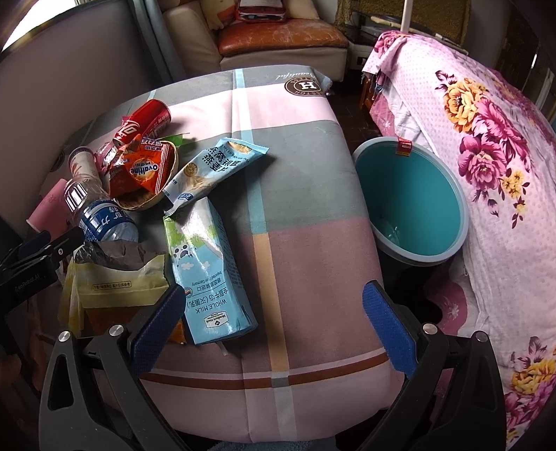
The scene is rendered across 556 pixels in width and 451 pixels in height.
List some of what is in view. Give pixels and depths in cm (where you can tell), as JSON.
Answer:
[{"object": "checked tablecloth", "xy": [305, 222], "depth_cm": 21.3}, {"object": "floral pink bedspread", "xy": [488, 146]}, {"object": "blue milk carton", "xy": [207, 271], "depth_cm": 16.2}, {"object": "teal bin", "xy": [410, 201], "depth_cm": 41.5}]

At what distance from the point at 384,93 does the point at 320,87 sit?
0.389 metres

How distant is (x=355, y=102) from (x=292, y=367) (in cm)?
129.4

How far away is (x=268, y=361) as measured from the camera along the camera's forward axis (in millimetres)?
159

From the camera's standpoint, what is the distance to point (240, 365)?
0.158m

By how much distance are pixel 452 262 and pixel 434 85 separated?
1.351 feet

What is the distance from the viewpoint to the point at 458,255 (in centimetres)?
34.5

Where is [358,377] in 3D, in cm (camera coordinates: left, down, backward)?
(-7.2, 13.5, -14.7)

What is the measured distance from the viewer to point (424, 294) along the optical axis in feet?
1.530

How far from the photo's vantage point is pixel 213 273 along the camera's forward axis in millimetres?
160

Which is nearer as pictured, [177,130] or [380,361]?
[380,361]

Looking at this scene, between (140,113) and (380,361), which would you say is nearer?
(380,361)

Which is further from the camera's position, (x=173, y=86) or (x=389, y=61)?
(x=389, y=61)

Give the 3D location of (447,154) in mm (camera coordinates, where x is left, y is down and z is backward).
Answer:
(-380, -157, -353)

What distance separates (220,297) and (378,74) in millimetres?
721

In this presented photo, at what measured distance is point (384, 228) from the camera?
0.495 m

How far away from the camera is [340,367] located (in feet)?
0.501

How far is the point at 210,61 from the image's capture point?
75.6 centimetres
